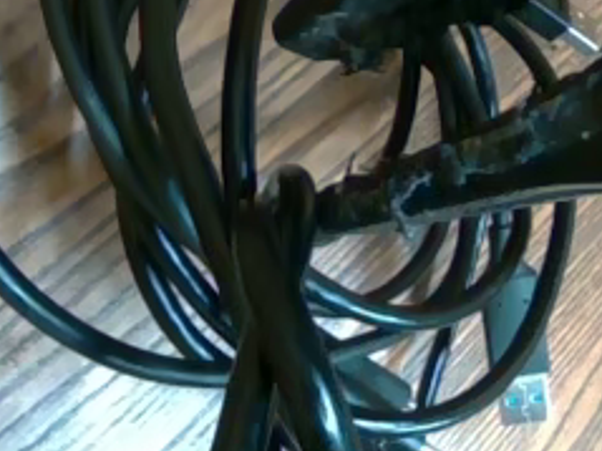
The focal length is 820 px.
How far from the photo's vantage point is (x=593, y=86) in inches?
2.95

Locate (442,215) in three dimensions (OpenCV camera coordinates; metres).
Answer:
(0.017, -0.001, 0.097)

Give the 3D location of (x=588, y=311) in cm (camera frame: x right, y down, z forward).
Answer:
(9.2, 2.7, 25.6)

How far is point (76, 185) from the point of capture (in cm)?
16.7

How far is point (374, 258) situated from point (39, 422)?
8.6cm

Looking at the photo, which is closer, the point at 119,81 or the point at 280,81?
the point at 119,81

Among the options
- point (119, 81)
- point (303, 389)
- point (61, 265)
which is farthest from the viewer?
point (61, 265)

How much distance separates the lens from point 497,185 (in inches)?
3.40

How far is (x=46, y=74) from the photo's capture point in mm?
160

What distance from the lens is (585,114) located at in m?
0.08

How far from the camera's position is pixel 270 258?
0.10 m

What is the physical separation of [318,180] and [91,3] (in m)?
0.08

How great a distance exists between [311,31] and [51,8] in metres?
0.06

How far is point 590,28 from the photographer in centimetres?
23.5

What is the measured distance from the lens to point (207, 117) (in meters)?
0.18

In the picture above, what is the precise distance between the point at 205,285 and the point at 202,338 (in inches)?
0.49

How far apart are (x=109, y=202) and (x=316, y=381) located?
99 mm

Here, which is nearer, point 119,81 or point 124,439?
point 119,81

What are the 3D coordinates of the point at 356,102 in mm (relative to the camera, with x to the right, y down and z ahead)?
(14, -30, 198)

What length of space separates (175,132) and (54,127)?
0.05m

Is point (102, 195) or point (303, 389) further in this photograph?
point (102, 195)

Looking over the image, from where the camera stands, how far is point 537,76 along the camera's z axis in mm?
216

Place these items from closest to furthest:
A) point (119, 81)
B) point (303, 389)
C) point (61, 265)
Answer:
point (303, 389)
point (119, 81)
point (61, 265)
